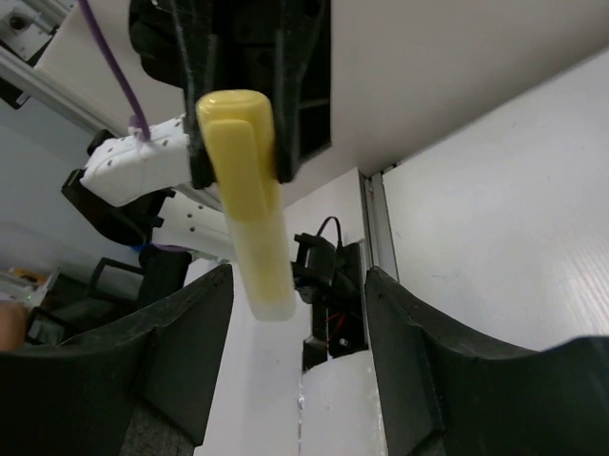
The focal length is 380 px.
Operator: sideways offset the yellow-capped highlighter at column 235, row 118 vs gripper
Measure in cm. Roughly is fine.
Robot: Left by 2cm.
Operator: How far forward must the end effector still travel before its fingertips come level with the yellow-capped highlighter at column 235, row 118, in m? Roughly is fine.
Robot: 0.02m.
